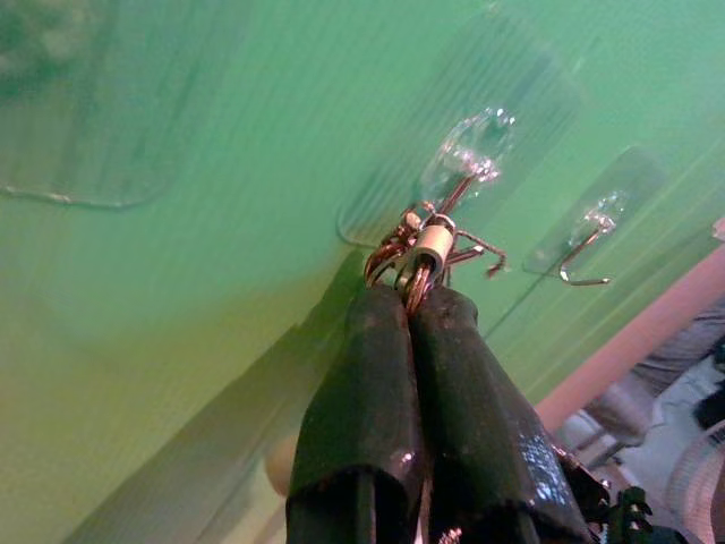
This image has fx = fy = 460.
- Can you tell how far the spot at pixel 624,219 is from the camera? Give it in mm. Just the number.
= 193
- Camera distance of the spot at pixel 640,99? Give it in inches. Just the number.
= 5
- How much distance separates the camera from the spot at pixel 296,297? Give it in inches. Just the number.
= 4
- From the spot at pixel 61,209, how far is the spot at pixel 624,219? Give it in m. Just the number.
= 0.20
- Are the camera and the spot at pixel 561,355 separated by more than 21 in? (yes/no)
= no
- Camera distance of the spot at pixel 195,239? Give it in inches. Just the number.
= 3
